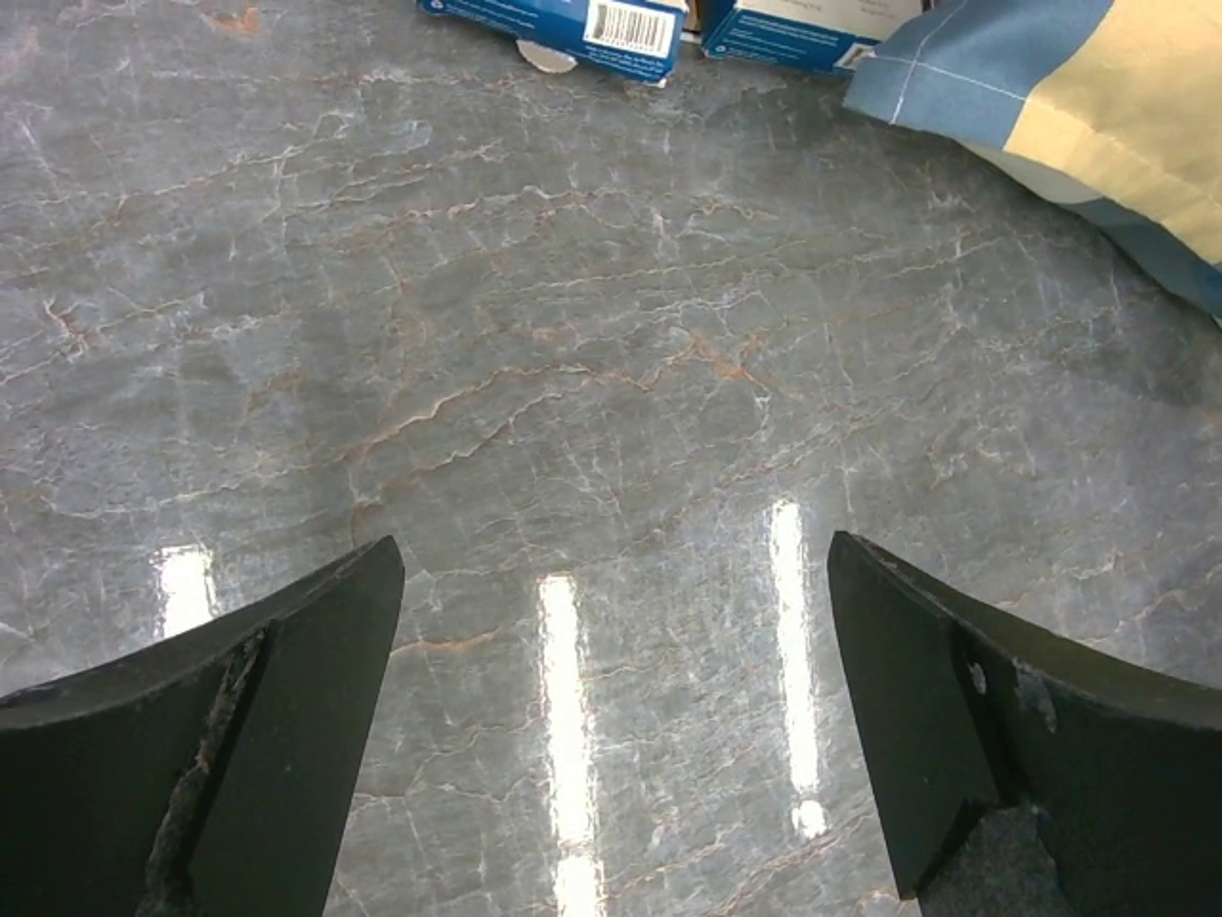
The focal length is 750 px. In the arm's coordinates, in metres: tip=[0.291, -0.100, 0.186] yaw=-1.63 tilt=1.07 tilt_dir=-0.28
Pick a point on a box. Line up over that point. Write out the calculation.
Box: at (825, 37)
Going straight down, the gripper lands at: (463, 564)
Offset right in the image ~ 0.157 m
Offset up in the image ~ 0.248 m
Image right, in the arm's axes = (cos(yaw), sin(yaw)) = (cos(-1.63), sin(-1.63)) = (-0.059, -0.998)
Image up, in the arm's axes = (-sin(yaw), cos(yaw)) = (0.998, -0.059)
Move = offset right * image right + offset up * image up = 0.157 * (-0.059, -0.998) + 0.248 * (0.998, -0.059) = (0.238, -0.171) m
Target = tip + move = (0.291, -0.100) + (0.238, -0.171) = (0.529, -0.271) m
Length of the move = sqrt(0.238**2 + (-0.171)**2) = 0.293 m
Lined up before the move (within 0.02 m)? 0.293 >= 0.02, so no
